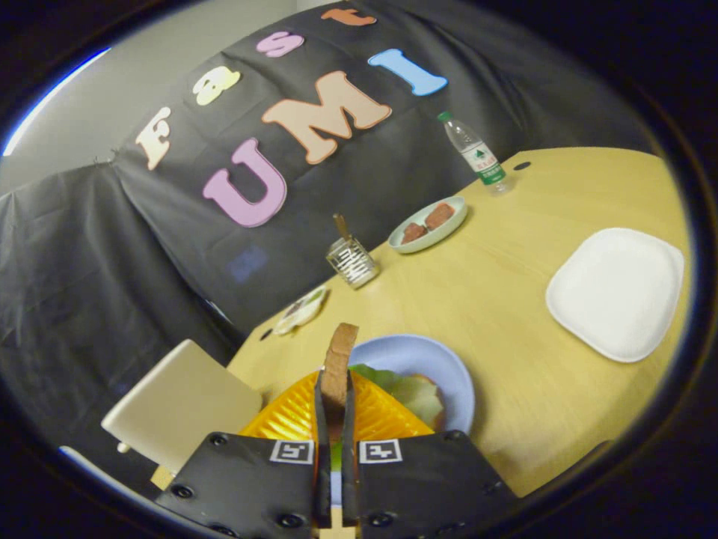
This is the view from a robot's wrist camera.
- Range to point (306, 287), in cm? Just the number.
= 90.9
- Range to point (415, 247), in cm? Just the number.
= 48.3
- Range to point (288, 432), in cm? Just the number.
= 7.5
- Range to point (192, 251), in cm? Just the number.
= 85.8
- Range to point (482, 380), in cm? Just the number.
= 15.8
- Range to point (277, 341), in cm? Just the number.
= 54.5
